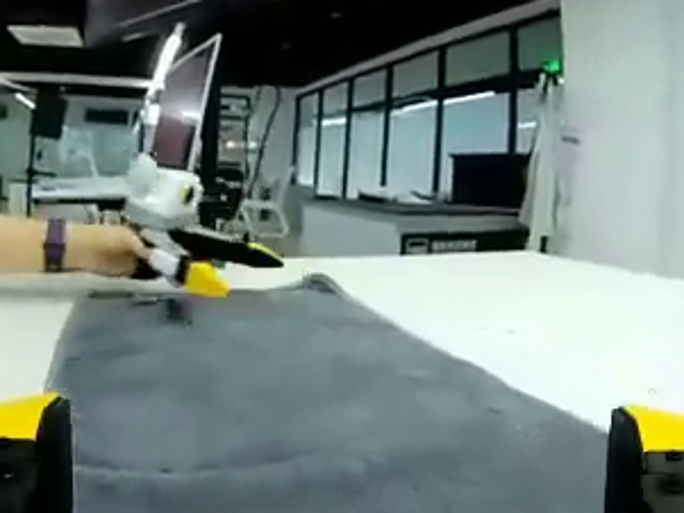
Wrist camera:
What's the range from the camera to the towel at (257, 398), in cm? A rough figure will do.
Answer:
Somewhere near 32 centimeters.
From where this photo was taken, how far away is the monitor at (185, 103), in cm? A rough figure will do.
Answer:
The camera is 78 centimeters from the monitor at (185, 103).
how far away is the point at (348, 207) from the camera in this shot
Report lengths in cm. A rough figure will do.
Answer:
Close to 301 centimeters.
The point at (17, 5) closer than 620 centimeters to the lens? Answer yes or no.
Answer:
Yes.
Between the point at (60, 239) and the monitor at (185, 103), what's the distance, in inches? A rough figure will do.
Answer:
It's about 16 inches.
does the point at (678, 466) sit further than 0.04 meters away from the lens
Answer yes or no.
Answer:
Yes.
